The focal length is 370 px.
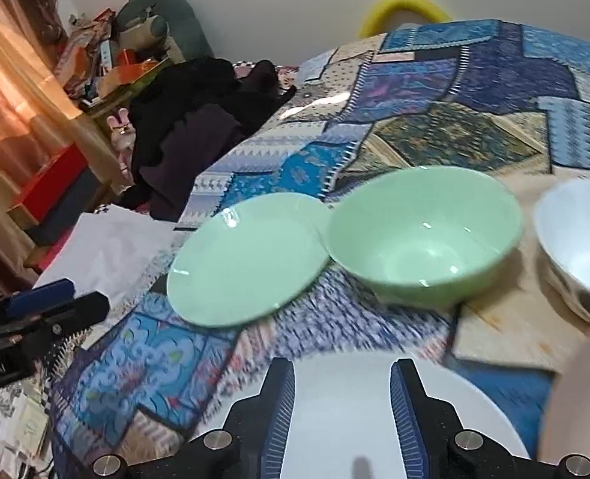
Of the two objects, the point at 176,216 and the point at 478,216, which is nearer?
the point at 478,216

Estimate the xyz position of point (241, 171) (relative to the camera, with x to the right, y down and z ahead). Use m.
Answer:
(-0.094, -0.119, 0.636)

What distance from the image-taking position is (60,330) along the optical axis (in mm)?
172

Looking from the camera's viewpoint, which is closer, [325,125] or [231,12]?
[325,125]

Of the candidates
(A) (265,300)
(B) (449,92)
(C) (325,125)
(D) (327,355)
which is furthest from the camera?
(C) (325,125)

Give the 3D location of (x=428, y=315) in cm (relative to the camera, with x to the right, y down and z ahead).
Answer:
(8.9, 5.0, 23.3)

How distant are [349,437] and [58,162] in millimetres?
1139

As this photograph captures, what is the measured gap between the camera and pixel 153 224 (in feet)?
2.378

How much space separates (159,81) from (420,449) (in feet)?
2.986

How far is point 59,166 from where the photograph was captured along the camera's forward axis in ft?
3.145

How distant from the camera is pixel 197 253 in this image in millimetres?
416

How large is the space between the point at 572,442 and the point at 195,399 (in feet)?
0.876

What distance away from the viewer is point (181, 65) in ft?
2.670

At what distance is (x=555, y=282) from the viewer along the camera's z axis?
0.206 metres

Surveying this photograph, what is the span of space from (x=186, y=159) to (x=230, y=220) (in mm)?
328

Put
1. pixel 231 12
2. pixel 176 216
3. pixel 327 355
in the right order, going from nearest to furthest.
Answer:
1. pixel 327 355
2. pixel 176 216
3. pixel 231 12

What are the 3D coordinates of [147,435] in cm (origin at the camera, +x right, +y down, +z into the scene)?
(-12.8, 15.7, 26.0)

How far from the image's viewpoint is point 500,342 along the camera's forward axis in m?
0.200

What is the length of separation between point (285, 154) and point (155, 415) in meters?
0.453

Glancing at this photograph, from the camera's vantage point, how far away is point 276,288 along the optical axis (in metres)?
0.331

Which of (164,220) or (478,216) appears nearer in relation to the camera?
(478,216)

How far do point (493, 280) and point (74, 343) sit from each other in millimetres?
707

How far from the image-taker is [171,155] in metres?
0.706
